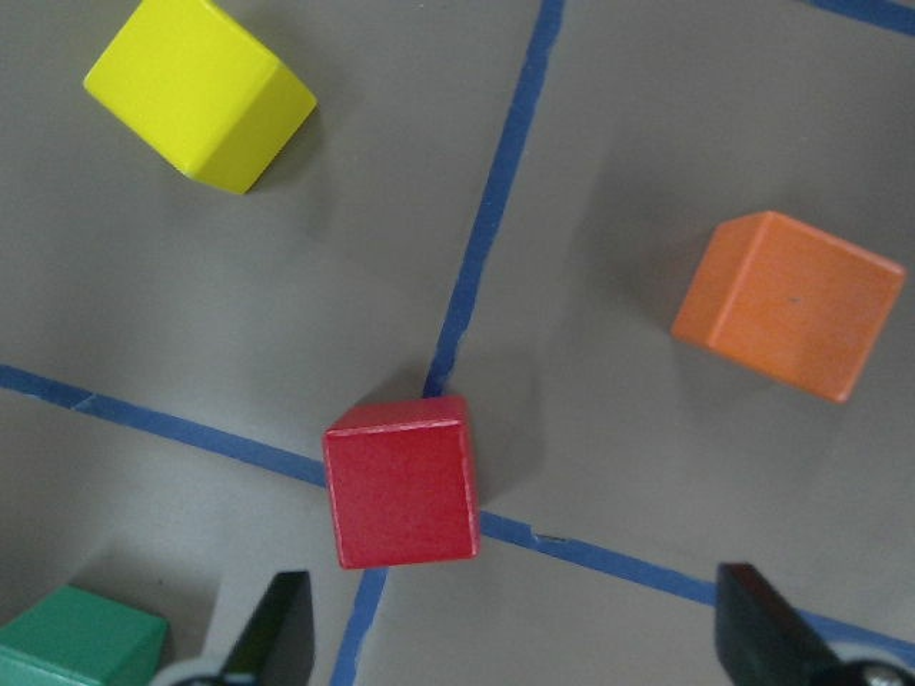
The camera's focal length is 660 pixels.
Pick true or false: the green block at (83, 639) is to the left of the red block at (398, 458).
[A] true [B] false
A
Someone named the side of the green block at (83, 639) that the red block at (398, 458) is on and got it wrong. Which side did they name, right or left?
[A] left [B] right
A
